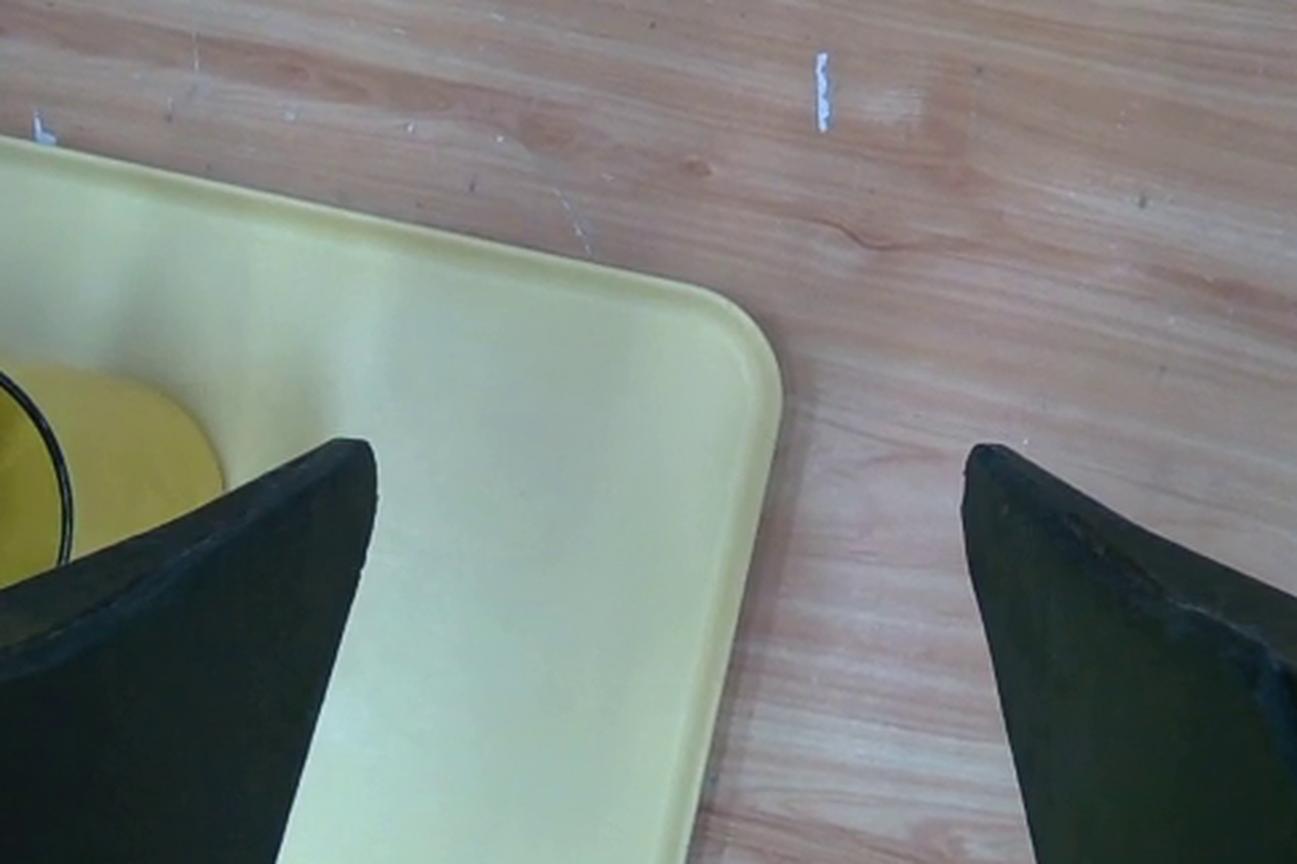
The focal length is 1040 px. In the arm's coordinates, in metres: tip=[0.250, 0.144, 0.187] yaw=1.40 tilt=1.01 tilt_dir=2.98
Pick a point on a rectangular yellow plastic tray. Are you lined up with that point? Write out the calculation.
Rectangular yellow plastic tray: pixel (570, 421)
Spot straight below the gripper: (690, 480)
Offset right in the image ≈ -0.036 m
Offset up in the image ≈ 0.017 m
Image right, in the arm's axes = (cos(yaw), sin(yaw)) = (cos(1.40), sin(1.40)) = (0.170, 0.985)
Image up, in the arm's axes = (-sin(yaw), cos(yaw)) = (-0.985, 0.170)
Move = offset right × image right + offset up × image up = -0.036 × (0.170, 0.985) + 0.017 × (-0.985, 0.170) = (-0.023, -0.033) m
New position = tip + move = (0.250, 0.144) + (-0.023, -0.033) = (0.227, 0.111) m
Distance to move = √((-0.023)² + (-0.033)²) = 0.040 m
Lined up (within 0.02 m)? 0.040 ≥ 0.02, so no
